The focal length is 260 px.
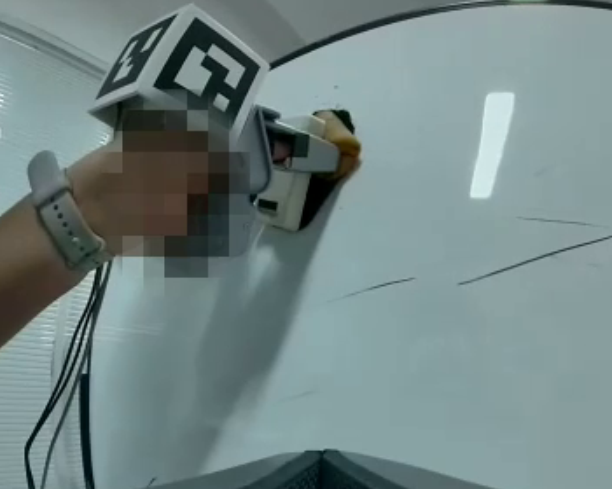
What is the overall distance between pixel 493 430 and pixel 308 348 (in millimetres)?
167

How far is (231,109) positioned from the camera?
0.17 m

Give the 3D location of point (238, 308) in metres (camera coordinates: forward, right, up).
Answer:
(0.287, -0.076, -0.069)

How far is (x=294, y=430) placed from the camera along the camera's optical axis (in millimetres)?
200

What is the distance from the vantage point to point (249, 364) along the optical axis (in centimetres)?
25.3

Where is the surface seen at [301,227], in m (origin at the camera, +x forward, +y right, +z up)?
(0.281, -0.005, 0.017)

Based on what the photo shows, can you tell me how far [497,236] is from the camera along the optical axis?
0.18 m

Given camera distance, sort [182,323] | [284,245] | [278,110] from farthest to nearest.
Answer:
1. [278,110]
2. [182,323]
3. [284,245]

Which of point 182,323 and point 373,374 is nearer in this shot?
point 373,374

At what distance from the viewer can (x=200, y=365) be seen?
0.29 metres

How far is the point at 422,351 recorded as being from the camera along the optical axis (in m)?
0.17

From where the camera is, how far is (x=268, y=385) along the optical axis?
232mm

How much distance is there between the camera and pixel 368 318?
20.7cm

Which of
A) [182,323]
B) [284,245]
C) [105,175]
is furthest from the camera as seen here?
[182,323]

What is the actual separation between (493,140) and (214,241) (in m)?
0.26

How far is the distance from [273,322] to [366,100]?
0.27 metres

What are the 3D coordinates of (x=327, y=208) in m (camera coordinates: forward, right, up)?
(0.272, 0.022, 0.036)

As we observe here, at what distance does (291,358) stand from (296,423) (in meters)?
0.06

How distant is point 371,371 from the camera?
188mm

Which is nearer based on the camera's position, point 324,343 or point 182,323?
point 324,343

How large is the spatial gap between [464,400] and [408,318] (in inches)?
2.98

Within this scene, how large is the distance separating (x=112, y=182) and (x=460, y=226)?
24.6 cm

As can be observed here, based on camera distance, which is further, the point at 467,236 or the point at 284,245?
the point at 284,245
